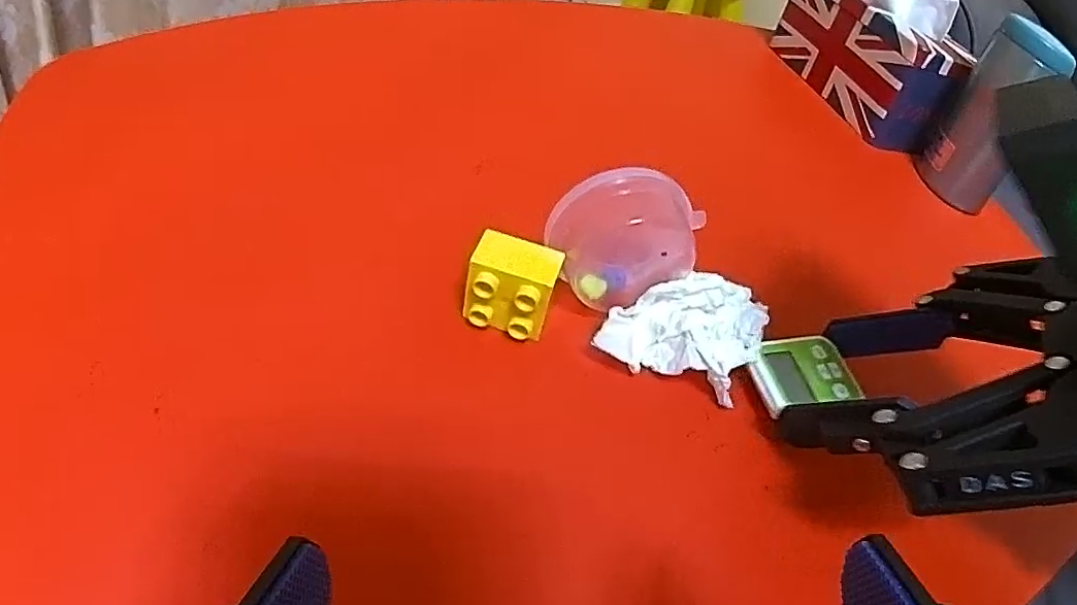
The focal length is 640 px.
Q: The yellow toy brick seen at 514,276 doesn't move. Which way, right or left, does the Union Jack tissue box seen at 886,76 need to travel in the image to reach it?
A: left
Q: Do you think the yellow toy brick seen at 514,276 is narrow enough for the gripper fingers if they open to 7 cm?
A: yes
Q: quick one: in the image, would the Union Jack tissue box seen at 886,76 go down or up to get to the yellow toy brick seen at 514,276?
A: down
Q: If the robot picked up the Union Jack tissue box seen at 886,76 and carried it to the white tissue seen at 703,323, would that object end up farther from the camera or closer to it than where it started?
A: closer
